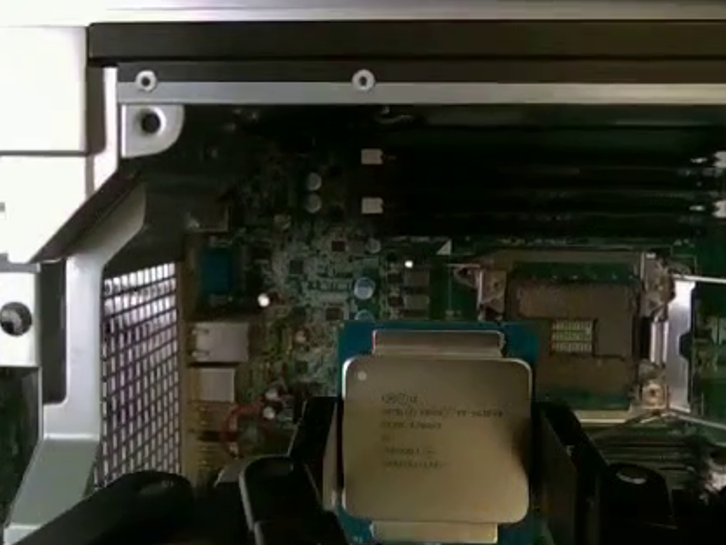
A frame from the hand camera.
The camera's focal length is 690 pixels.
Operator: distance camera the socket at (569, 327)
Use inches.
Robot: About 11.7 inches
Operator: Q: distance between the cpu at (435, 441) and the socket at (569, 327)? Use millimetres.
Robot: About 172 millimetres
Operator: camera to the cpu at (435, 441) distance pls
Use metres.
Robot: About 0.144 metres
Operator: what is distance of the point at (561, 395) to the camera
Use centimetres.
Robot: About 30.2 centimetres
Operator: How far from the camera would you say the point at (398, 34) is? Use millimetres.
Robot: About 150 millimetres
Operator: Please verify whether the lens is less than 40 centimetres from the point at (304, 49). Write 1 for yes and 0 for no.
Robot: 1
